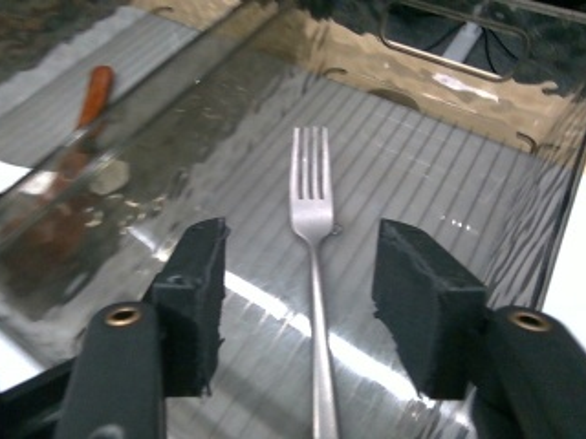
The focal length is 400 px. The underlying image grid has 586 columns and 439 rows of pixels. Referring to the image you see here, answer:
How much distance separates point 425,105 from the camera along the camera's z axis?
10.72 inches

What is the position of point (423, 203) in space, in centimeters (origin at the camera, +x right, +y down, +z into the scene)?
(7.4, -0.9, 23.3)

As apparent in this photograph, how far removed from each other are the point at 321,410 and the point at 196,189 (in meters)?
0.13

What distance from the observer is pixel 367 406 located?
17.5 cm

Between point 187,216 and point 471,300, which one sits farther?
point 187,216

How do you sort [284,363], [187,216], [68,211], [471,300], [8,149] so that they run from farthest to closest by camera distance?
[8,149], [187,216], [284,363], [68,211], [471,300]

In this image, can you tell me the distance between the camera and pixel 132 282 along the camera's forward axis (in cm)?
20.0

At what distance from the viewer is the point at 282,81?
24.9 centimetres

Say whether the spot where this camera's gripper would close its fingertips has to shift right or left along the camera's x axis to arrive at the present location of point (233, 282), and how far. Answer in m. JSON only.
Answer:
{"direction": "left", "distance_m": 0.030}

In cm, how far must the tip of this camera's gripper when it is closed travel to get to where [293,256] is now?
9.8

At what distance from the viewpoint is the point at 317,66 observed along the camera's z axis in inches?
11.11

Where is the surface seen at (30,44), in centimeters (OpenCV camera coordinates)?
(-20.4, -13.6, 29.2)

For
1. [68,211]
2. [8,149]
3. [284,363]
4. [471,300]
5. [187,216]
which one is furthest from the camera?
[8,149]

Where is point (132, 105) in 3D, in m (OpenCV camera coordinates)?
(-0.072, -0.051, 0.173)

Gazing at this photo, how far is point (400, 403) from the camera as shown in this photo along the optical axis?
6.96 inches

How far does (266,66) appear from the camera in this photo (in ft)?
0.74

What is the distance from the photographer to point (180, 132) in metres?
0.18

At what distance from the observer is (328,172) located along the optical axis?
0.24 meters

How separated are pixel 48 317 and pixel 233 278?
92 millimetres

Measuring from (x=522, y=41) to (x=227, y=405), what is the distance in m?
0.24

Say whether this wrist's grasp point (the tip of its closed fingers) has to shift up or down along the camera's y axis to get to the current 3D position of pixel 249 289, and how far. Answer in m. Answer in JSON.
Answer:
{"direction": "down", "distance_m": 0.029}

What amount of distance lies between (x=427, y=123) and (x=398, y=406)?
0.18 meters

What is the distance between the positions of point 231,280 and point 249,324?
0.03 metres

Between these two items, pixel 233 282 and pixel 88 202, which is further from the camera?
pixel 233 282

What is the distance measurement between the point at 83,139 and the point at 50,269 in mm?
56

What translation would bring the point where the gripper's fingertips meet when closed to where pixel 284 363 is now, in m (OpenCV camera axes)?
(-0.004, 0.059, 0.069)

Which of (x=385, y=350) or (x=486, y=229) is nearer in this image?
(x=385, y=350)
